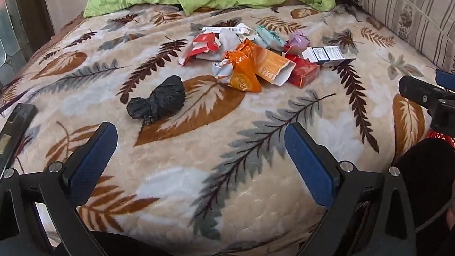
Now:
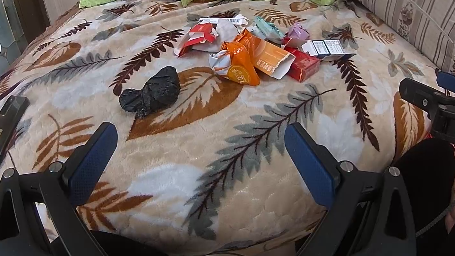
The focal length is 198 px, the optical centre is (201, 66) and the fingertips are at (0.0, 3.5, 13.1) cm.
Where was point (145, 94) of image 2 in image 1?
[152, 102]
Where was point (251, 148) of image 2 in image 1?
[253, 152]
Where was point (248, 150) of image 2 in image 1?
[251, 153]
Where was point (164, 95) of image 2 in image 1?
[170, 103]
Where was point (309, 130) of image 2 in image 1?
[309, 132]
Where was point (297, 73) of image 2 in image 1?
[297, 80]
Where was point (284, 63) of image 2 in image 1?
[284, 70]
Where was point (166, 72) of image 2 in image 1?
[172, 81]
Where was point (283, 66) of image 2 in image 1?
[284, 73]
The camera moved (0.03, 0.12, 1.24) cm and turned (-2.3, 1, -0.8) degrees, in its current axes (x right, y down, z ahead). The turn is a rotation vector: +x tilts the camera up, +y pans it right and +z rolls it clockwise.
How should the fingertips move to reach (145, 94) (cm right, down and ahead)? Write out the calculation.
Match in image 1: (152, 102)
Lens distortion: small
With the camera's turn undone = (152, 102) rotated by (2.3, -1, 0.8) degrees = (148, 93)
Shift in x = 148 - 145 = 3 px, too small to triangulate
Depth ≈ 22.4 cm
Right of the camera ≈ -6.5 cm
Down from the camera ≈ 3.3 cm
From the fingertips = (right, down, depth) - fingertips = (-6.5, 3.3, 22.4) - (0.0, 3.5, 13.1) = (-6.5, -0.2, 9.3) cm
Would closing now pinch that exact spot? no
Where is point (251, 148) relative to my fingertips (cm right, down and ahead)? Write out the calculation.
Match in image 1: (253, 152)
Lens distortion: too large to triangulate
Depth ≈ 18.9 cm
Right of the camera ≈ 5.2 cm
Down from the camera ≈ 8.5 cm
From the fingertips = (right, down, depth) - fingertips = (5.2, 8.5, 18.9) - (0.0, 3.5, 13.1) = (5.2, 5.0, 5.8) cm
Would closing now pinch that exact spot? no
